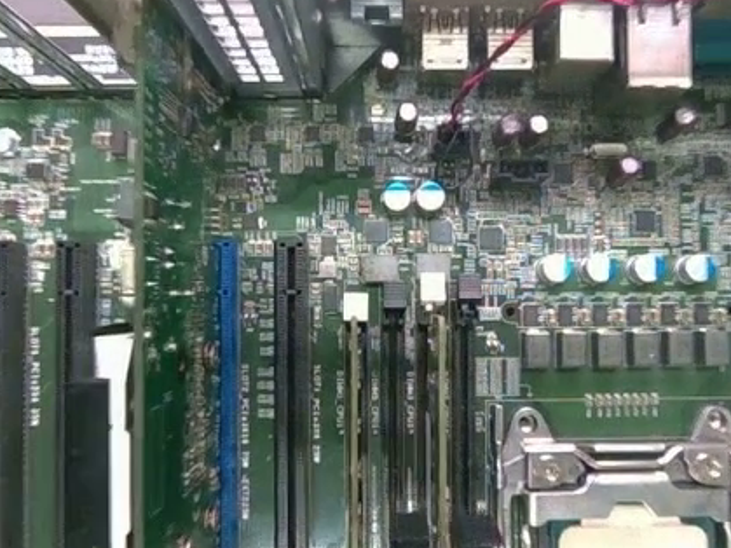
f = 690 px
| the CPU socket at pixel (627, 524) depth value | 19.1 centimetres. |
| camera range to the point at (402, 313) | 18.5 centimetres. |
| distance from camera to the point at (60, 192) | 20.4 centimetres. |
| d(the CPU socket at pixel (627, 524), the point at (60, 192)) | 18.8 centimetres. |
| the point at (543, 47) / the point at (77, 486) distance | 15.6 centimetres. |
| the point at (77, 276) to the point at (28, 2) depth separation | 4.8 centimetres. |
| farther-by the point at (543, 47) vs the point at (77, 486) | 5.7 centimetres. |
